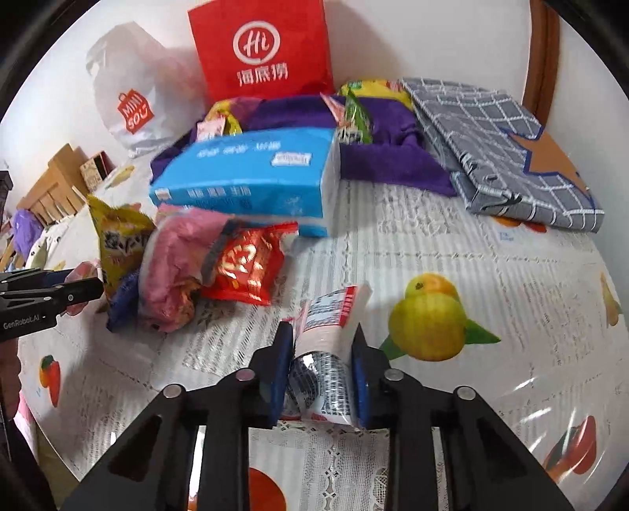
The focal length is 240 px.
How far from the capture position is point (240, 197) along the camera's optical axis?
0.158 m

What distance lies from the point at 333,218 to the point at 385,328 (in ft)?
0.330

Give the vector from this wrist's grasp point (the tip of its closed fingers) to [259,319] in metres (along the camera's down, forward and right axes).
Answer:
(-0.004, 0.019, -0.038)

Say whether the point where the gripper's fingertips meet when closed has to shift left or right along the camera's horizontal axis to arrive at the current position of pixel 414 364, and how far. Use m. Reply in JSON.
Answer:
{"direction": "right", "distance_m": 0.052}

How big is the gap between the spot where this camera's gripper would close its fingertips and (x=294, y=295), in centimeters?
3.8

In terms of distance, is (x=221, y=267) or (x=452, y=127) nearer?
(x=221, y=267)

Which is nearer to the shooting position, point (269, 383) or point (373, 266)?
point (269, 383)

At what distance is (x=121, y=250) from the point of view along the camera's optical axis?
13.5 cm

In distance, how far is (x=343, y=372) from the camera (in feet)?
0.273

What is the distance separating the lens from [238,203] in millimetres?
164

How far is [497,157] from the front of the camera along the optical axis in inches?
8.01

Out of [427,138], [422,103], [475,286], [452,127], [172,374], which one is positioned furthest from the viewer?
[427,138]

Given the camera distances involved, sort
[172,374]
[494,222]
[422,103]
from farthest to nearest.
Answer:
1. [422,103]
2. [494,222]
3. [172,374]

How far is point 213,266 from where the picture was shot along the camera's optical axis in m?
0.153

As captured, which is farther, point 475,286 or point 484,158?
point 484,158

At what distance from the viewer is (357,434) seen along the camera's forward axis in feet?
0.331

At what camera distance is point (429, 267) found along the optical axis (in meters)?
0.161

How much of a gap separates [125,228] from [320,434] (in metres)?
0.183

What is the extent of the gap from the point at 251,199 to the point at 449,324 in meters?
0.154

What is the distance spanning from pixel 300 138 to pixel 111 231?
16.3 cm

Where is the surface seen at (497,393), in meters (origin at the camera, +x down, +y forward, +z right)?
(0.075, 0.100, 0.107)

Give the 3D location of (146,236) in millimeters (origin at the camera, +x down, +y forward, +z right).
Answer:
(-23, 144, -126)

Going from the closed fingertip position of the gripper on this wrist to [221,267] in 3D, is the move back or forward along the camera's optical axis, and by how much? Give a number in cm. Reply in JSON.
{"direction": "forward", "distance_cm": 2.2}

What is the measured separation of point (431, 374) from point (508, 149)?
321mm

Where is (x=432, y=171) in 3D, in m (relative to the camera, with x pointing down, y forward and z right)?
(-0.091, 0.200, 0.108)

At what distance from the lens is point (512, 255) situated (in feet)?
0.519

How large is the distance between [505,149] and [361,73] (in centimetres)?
32.2
